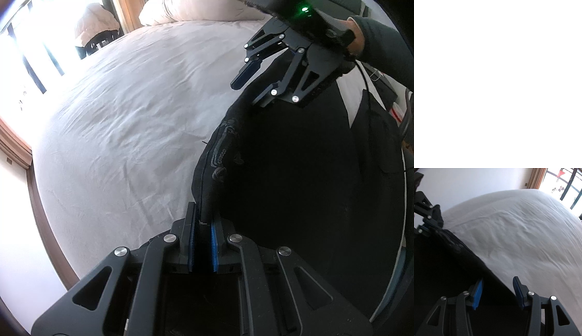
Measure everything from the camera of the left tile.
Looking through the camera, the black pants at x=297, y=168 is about 202 mm away.
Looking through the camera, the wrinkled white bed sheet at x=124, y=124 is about 286 mm away.
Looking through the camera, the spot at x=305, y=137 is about 224 mm away.
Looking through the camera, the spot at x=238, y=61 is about 367 mm away.
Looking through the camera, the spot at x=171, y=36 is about 571 mm away.
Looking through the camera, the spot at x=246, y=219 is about 175 mm away.
